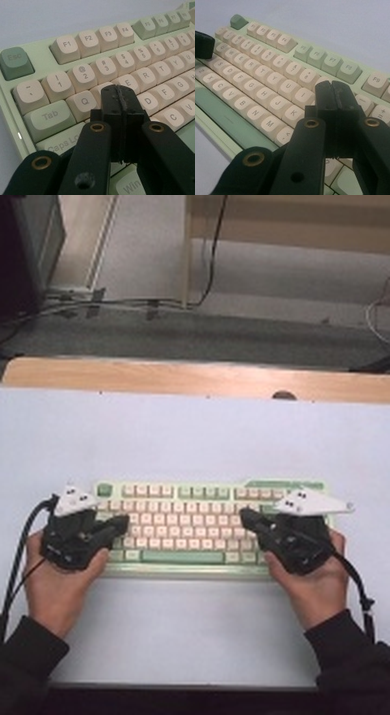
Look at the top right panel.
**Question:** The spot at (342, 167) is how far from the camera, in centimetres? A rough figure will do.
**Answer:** 12 centimeters

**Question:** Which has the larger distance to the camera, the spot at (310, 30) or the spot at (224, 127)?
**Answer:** the spot at (310, 30)

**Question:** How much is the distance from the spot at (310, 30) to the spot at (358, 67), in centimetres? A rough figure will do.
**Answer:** 14 centimeters

